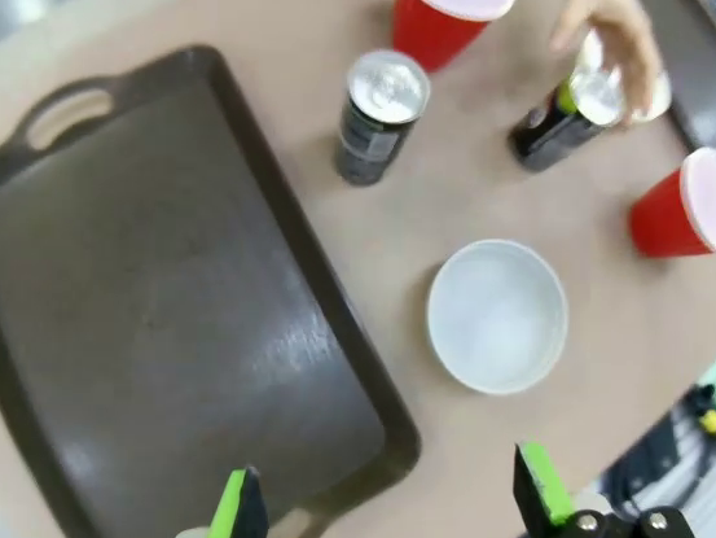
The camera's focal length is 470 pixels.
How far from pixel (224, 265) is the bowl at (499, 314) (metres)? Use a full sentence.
From the bowl at (499, 314) to pixel (224, 265) it is 0.226 metres.
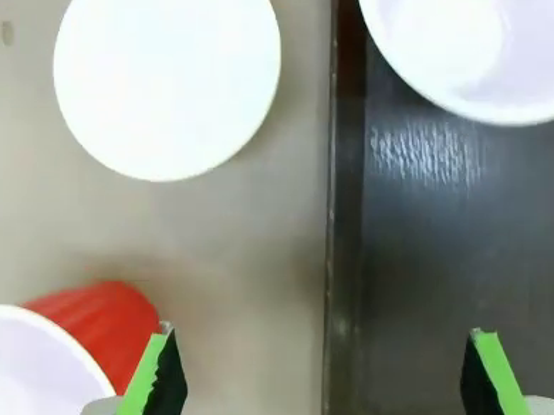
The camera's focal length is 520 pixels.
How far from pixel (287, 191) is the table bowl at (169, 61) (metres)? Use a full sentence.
From the table bowl at (169, 61) to pixel (287, 191) it is 0.094 metres.
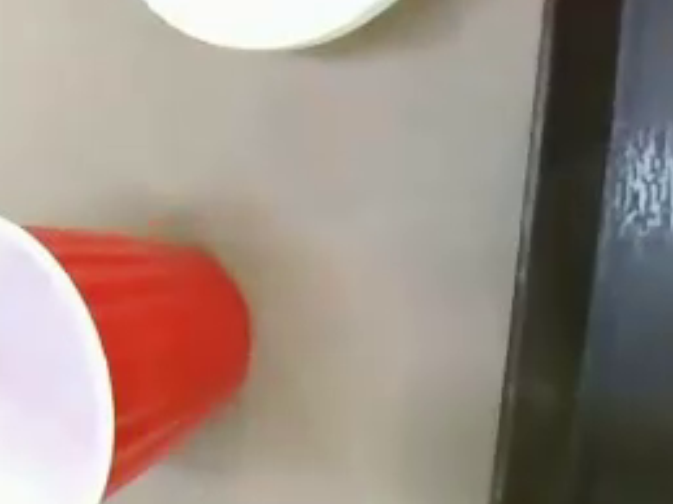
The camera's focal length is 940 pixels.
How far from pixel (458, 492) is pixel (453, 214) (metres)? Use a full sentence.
From pixel (453, 214) to pixel (458, 492) it is 0.091 metres.
